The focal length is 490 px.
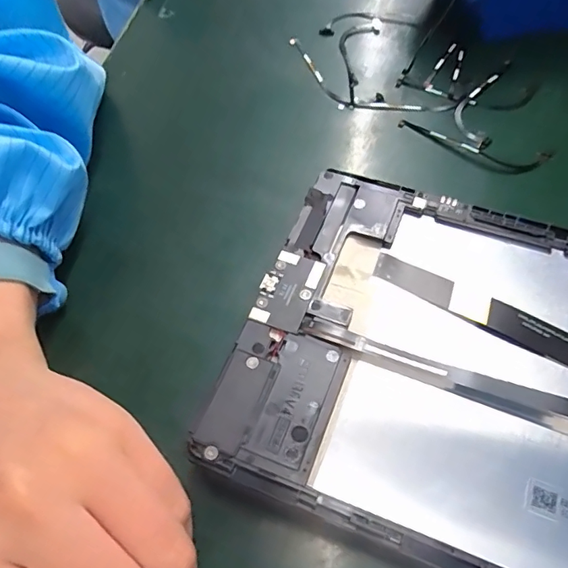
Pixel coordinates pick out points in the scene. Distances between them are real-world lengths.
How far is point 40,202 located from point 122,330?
66 mm

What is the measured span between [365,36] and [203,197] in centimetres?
18.1

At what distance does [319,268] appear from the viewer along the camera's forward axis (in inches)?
8.30

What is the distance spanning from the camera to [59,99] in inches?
9.22

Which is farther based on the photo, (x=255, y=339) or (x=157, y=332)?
(x=157, y=332)

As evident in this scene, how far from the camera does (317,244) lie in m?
0.218

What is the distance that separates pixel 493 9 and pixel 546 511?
11.92 inches

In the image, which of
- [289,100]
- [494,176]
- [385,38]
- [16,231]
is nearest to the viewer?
[16,231]

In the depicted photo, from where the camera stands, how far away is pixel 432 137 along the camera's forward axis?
11.60 inches

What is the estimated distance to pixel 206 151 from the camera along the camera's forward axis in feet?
0.977

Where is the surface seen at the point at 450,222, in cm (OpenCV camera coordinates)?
(7.6, -2.8, 22.8)

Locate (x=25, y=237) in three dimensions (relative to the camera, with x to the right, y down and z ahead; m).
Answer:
(-0.111, -0.020, 0.207)

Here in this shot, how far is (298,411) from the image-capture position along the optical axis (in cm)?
17.5

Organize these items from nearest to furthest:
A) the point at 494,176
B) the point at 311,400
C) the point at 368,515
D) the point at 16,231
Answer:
1. the point at 368,515
2. the point at 311,400
3. the point at 16,231
4. the point at 494,176

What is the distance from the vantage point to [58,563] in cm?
11.9

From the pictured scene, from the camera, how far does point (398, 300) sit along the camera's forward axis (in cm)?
20.5

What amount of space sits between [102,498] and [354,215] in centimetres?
15.4

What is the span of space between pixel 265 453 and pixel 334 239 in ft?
0.326

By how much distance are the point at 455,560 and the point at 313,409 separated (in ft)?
0.209

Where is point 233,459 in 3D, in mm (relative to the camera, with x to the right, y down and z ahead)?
(-17, 60, 165)

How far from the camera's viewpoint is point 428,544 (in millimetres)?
152

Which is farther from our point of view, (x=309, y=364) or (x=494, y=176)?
(x=494, y=176)

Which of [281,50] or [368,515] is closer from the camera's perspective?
[368,515]
